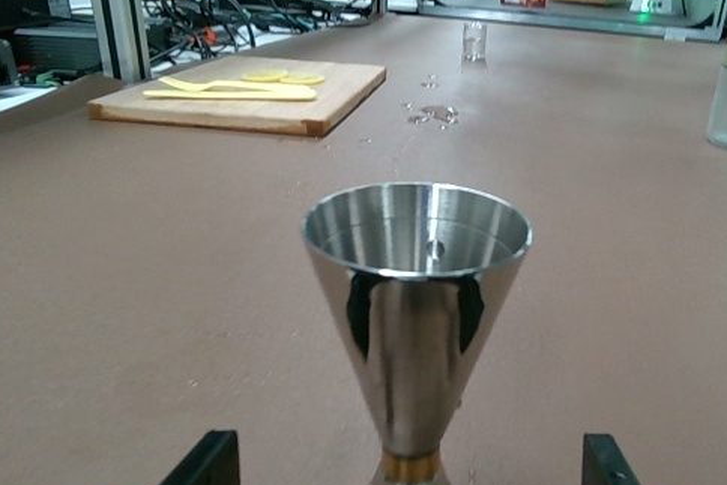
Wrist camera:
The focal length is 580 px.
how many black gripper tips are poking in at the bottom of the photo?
there are two black gripper tips.

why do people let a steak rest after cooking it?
resting helps the meat hold onto its juices when you cut it.

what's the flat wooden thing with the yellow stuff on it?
a cutting board

How do I reposition the tool tip sideways and up or down so it's aimed at the polished steel hourglass-shaped jigger at pixel 413,368?
0.3 cm to the right and 3.7 cm up to line up with the polished steel hourglass-shaped jigger at pixel 413,368.

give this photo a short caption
shiny metal jigger on a brown surface

